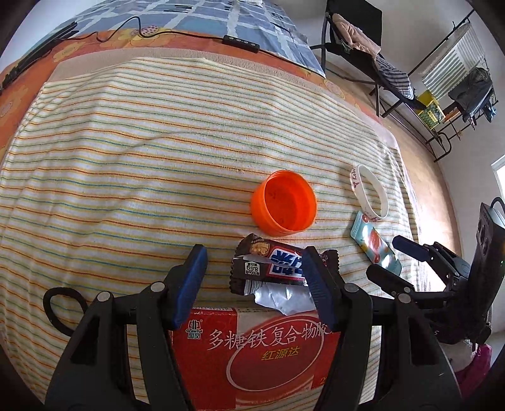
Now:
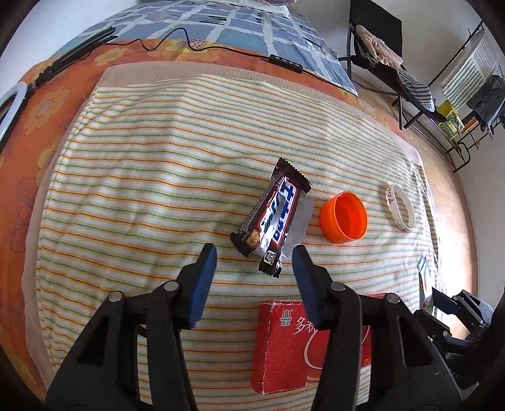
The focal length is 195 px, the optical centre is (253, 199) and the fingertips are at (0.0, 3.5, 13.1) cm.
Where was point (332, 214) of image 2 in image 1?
[262, 199]
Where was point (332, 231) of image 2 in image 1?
[264, 221]
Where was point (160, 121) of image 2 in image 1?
[86, 108]
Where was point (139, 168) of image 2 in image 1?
[60, 158]
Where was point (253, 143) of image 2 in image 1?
[175, 121]
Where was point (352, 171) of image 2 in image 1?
[303, 149]
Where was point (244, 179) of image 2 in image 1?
[158, 161]
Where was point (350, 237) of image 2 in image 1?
[288, 229]
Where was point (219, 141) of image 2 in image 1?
[137, 122]
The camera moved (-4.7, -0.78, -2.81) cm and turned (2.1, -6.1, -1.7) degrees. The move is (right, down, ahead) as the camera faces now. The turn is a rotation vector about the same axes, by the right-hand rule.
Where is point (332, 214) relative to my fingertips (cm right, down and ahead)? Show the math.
Same point in image 1: (262, 199)
Lens distortion: too large to triangulate
Depth by eye ≈ 15.3 cm
Right of the camera ≈ 6.6 cm
Down from the camera ≈ 1.3 cm
From the fingertips = (right, down, depth) - fingertips = (6.6, 1.3, 15.3) - (0.0, 3.5, 13.1) = (6.6, -2.2, 2.2) cm
Would the fingertips close on that exact spot? no
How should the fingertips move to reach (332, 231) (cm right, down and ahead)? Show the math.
Same point in image 1: (264, 221)
Lens distortion: too large to triangulate
Depth by eye ≈ 15.6 cm
Right of the camera ≈ 6.8 cm
Down from the camera ≈ 2.8 cm
From the fingertips = (right, down, depth) - fingertips = (6.8, 2.8, 15.6) - (0.0, 3.5, 13.1) = (6.8, -0.7, 2.5) cm
Would the fingertips close on that exact spot? no
